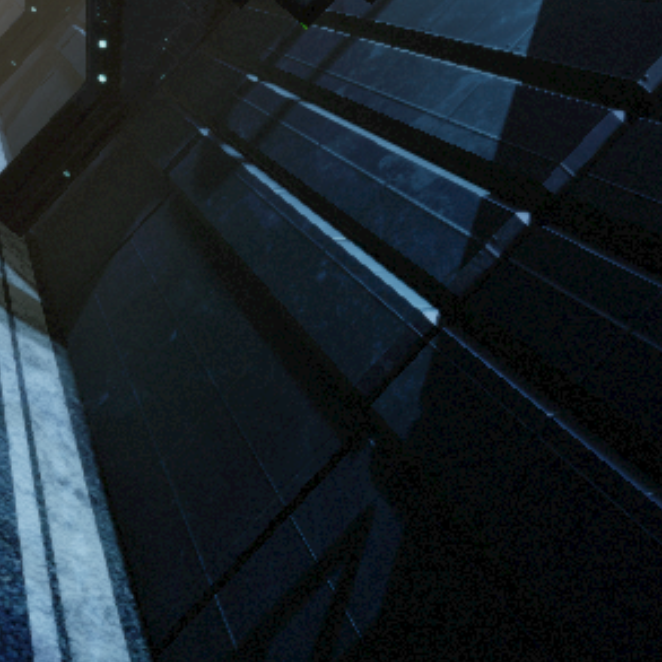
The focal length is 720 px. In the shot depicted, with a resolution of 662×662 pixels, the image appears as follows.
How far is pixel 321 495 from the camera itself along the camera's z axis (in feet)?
15.9

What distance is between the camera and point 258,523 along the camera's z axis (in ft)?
16.8

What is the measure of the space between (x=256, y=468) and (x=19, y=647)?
1844 millimetres

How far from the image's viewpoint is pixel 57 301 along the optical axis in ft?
34.0

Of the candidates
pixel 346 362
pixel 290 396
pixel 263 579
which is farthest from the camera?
pixel 290 396

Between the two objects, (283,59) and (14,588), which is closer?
(14,588)

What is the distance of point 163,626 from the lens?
203 inches

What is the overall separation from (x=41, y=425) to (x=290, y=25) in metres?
6.01

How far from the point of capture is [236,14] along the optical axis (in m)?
11.9

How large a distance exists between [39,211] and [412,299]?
8.83 m

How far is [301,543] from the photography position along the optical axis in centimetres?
472

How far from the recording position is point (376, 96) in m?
7.25

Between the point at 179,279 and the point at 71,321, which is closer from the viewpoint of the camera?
the point at 179,279

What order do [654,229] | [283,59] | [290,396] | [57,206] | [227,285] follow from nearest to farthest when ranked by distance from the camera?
[654,229] < [290,396] < [227,285] < [283,59] < [57,206]

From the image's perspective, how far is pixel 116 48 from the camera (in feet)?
39.2

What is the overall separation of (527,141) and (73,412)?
17.3 ft

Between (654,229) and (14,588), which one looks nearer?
(654,229)

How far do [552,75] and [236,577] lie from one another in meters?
4.41

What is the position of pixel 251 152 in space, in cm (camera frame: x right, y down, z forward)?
(-80, -193, 859)

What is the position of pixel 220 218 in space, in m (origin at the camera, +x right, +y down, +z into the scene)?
(-1.08, -1.12, 7.97)

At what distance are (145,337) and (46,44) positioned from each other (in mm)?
18412

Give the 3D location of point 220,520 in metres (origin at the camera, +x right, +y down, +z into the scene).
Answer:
(-0.78, 1.42, 5.42)

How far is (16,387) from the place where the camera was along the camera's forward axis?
7.45 metres
